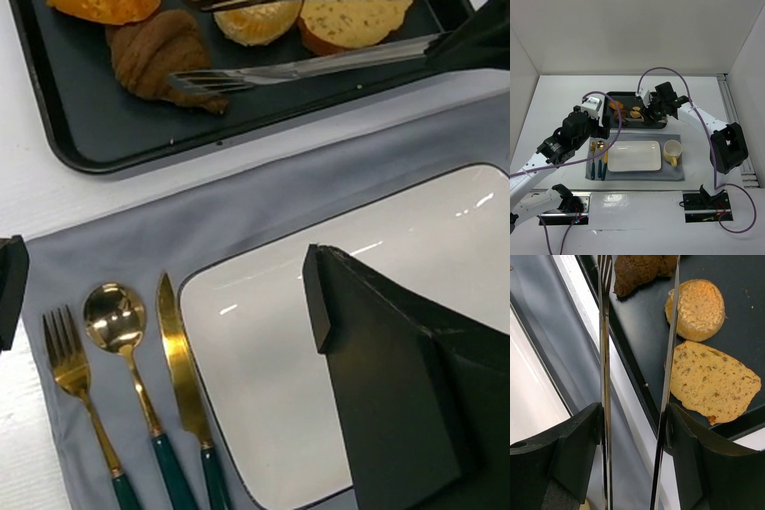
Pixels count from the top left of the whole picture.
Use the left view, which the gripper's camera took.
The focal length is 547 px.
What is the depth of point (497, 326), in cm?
35.8
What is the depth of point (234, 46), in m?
0.43
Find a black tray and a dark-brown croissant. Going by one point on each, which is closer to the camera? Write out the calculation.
Black tray: pixel (53, 65), depth ≈ 42.1 cm
Dark-brown croissant: pixel (154, 56), depth ≈ 37.8 cm
Comparison: 37.8 < 42.1
Closer to the camera: dark-brown croissant
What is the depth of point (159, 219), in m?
0.38
